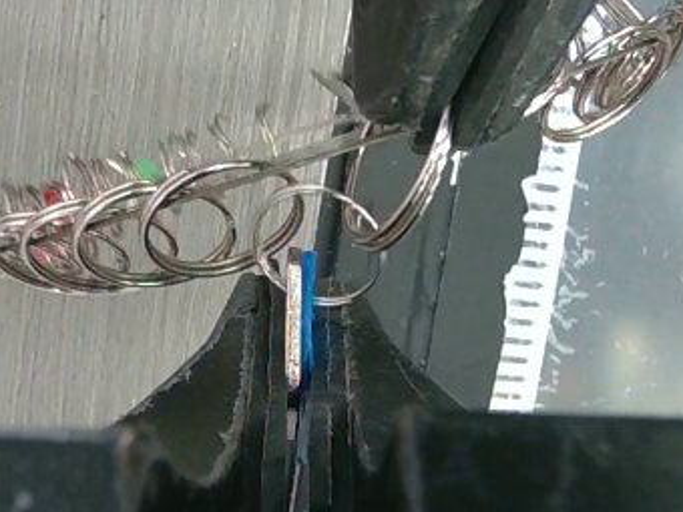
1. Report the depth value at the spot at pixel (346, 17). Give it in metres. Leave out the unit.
0.410
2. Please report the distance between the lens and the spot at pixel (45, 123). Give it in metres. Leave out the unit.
0.396
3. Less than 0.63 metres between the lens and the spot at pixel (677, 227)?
Yes.
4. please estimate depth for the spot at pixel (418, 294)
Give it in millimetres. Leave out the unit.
443
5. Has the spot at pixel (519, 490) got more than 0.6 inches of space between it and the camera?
Yes.
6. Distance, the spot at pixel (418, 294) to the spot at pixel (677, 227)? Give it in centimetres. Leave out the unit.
15.6
